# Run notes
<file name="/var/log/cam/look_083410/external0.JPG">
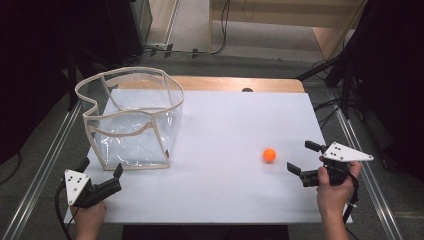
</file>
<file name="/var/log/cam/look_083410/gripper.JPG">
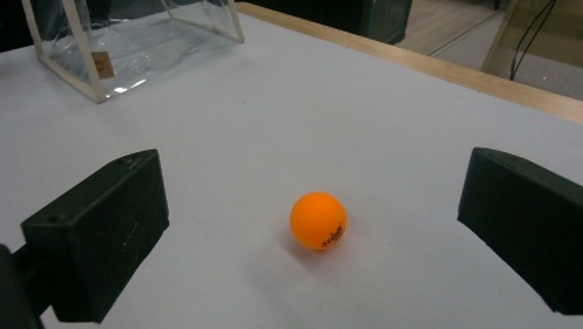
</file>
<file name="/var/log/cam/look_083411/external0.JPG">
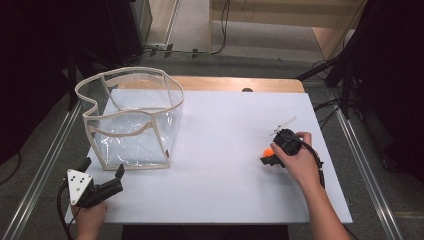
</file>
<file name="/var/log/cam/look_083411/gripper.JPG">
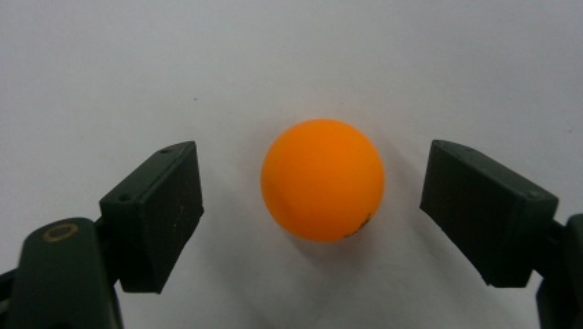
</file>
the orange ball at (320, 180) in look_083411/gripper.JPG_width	3.8 centimeters
